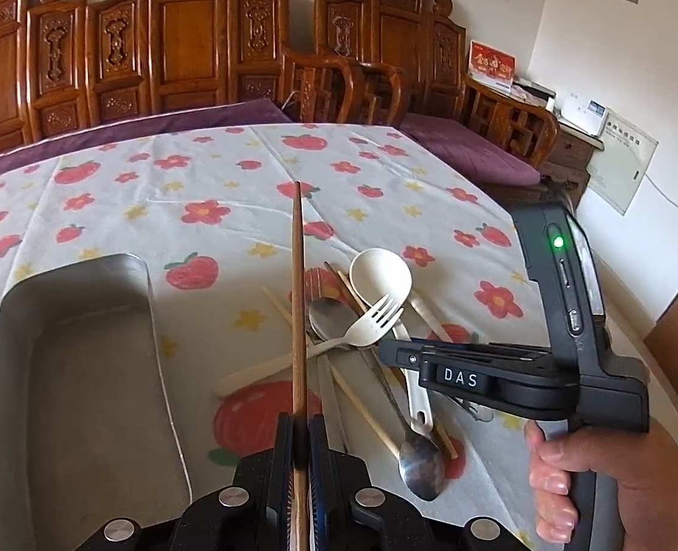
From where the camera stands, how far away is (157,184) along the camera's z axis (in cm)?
44.0

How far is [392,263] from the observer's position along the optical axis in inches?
13.02

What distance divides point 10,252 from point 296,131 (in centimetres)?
51.7

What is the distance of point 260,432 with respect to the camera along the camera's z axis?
0.699ft

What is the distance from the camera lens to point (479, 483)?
0.208 metres

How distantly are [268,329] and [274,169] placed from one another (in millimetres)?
302

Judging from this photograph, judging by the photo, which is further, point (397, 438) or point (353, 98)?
point (353, 98)

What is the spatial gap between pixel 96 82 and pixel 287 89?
65.9 centimetres

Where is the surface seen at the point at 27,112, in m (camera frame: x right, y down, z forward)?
(-1.013, -0.618, 0.831)

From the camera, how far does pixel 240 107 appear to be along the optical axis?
1108 mm

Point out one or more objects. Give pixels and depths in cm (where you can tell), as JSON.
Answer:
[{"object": "brown chopstick", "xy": [299, 297]}, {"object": "cream ladle spoon", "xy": [380, 276], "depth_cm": 33.1}, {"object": "cream fork", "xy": [362, 327], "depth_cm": 28.3}, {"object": "empty metal tray", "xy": [74, 405], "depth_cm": 19.4}, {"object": "flowered tablecloth", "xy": [182, 207], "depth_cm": 40.1}]

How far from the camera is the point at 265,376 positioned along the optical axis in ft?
0.811

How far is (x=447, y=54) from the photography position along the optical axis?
1.382 m

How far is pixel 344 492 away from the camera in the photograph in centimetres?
7.8

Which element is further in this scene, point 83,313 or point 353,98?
point 353,98

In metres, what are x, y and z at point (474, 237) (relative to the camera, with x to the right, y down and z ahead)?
(0.176, -0.053, 0.458)

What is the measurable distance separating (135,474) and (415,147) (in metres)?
0.706

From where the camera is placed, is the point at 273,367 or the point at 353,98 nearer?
the point at 273,367
